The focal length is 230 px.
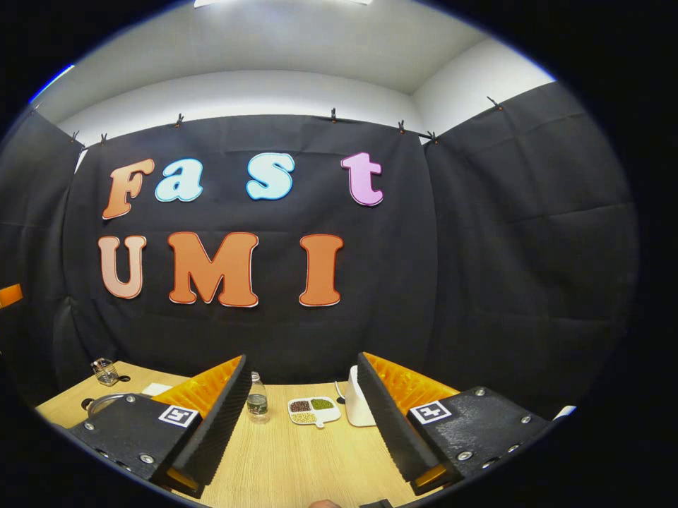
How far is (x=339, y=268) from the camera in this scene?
0.882m

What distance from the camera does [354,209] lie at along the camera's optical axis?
0.922m

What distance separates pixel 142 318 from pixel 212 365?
37.5 cm

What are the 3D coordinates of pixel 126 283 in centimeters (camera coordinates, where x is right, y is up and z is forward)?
(-86.7, -13.9, 61.9)

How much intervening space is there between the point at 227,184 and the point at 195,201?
151mm

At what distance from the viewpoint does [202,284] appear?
711 mm

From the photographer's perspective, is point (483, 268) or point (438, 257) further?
point (438, 257)

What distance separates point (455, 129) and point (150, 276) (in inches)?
63.24

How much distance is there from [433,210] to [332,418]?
104.5 cm

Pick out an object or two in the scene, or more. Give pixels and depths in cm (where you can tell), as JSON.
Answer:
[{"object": "white jug", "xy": [357, 400], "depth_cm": 47.0}, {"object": "bottle", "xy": [256, 400], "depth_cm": 44.4}, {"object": "bean tray", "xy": [311, 410], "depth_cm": 53.9}, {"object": "glass", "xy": [106, 371]}]

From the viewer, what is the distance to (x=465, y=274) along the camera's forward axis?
0.846 m

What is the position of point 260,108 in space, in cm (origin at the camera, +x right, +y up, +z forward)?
(-41.8, 100.3, 102.8)

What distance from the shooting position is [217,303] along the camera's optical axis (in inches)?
28.83

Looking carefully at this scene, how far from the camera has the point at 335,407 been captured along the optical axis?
56.5cm

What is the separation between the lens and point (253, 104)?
3.356 feet

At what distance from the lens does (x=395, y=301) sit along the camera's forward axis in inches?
36.58

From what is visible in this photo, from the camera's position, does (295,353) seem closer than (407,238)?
Yes
